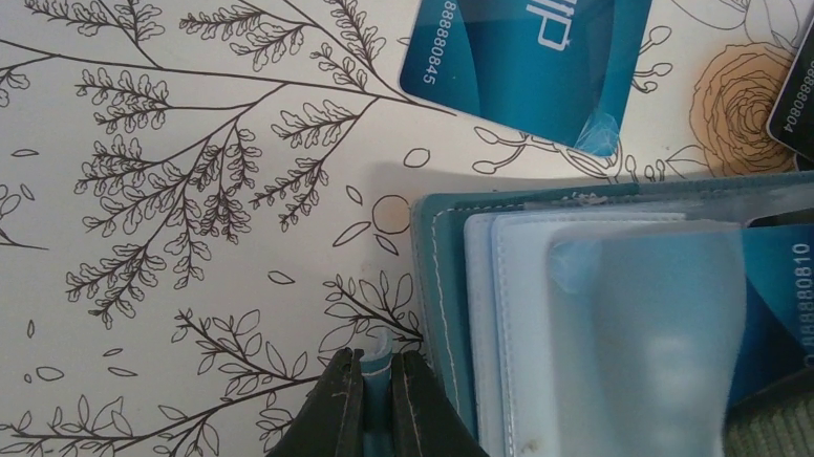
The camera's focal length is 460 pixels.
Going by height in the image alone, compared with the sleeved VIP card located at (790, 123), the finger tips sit lower.
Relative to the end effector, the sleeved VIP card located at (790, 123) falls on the right.
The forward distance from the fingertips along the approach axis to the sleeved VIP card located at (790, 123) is 4 centimetres.
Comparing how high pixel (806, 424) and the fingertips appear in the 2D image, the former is lower.
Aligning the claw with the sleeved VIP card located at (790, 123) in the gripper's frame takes 10 centimetres to the right and 4 centimetres up.
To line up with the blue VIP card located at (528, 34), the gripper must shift right.
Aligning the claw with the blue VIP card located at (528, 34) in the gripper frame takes 3 centimetres to the right and 6 centimetres up.
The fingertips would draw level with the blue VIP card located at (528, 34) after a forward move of 4 centimetres.
